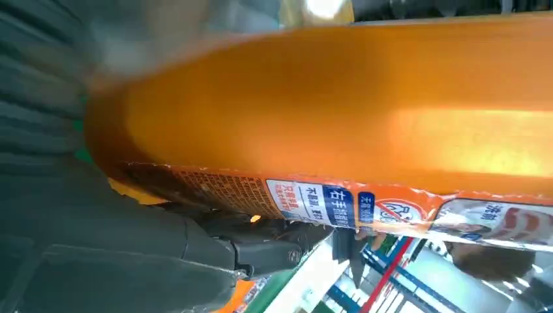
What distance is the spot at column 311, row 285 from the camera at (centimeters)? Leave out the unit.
90.2

